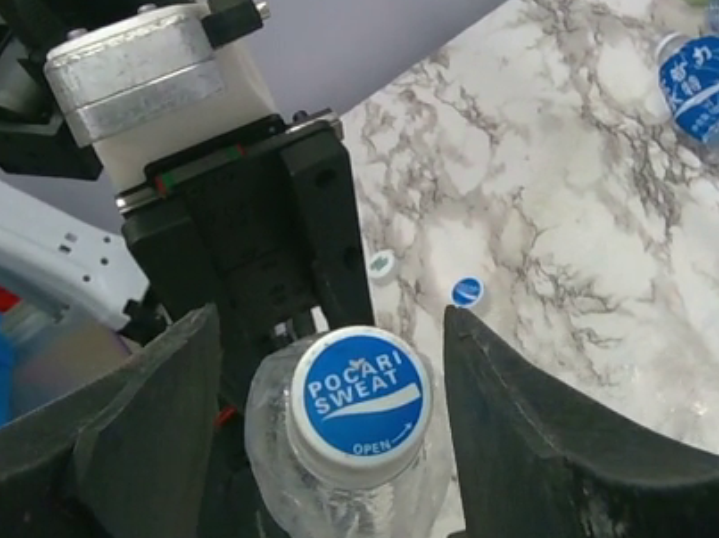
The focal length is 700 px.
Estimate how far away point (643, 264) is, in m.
0.500
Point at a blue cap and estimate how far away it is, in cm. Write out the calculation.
Pixel: (361, 408)
Edges: (333, 481), (383, 332)
Span in pixels = √((383 − 333)² + (481 − 332)²) = 157 px
Physical span ≈ 3.1 cm
Distance from the camera = focal length × physical span / span in pixels = 700 × 3.1 / 157 = 13.8 cm
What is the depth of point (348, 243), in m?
0.244
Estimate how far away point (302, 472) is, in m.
0.157
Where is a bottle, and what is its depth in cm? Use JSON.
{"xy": [345, 440], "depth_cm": 13.5}
